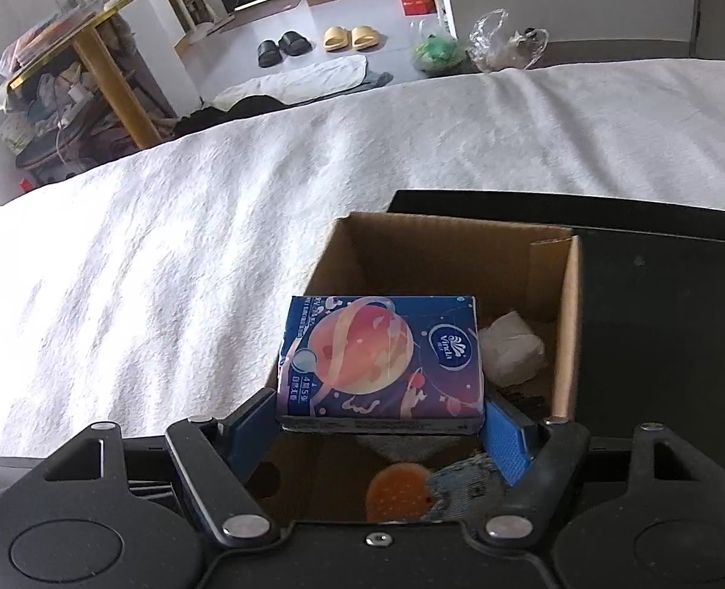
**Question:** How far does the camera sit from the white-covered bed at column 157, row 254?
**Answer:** That's 49.4 centimetres.

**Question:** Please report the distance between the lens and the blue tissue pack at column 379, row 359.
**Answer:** Somewhere near 12.6 centimetres.

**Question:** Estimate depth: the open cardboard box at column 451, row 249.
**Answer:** Roughly 27.2 centimetres from the viewpoint.

